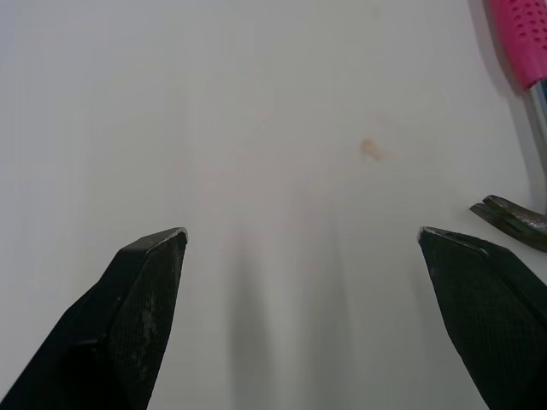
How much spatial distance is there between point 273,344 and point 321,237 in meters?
0.05

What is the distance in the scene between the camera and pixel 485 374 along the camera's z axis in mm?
71

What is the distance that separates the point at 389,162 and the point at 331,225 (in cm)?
4.1

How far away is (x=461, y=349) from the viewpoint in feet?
0.26

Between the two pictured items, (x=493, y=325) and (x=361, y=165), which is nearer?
(x=493, y=325)

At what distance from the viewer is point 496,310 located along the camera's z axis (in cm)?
6.7

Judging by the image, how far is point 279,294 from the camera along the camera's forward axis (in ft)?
0.49

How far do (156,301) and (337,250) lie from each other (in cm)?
9.4

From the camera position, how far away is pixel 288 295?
0.15 meters

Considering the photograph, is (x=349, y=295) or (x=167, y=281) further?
(x=349, y=295)

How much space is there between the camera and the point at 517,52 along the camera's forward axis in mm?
165

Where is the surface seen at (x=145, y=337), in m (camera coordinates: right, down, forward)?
(-0.027, 0.027, 0.068)

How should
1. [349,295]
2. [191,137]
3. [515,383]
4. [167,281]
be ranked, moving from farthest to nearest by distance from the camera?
[191,137]
[349,295]
[167,281]
[515,383]

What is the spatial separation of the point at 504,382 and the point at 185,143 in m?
0.16

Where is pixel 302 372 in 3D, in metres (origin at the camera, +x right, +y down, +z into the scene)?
(0.011, 0.069, 0.139)

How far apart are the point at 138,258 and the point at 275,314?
0.09m

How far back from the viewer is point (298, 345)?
0.14 m

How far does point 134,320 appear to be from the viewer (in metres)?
0.06

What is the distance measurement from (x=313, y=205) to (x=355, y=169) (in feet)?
0.09

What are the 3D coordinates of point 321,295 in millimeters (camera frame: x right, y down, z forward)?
(20, 39, 147)

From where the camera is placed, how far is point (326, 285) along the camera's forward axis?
5.83 inches

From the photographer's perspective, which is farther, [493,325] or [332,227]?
[332,227]

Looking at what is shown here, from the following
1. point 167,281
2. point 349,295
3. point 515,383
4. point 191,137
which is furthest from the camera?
point 191,137
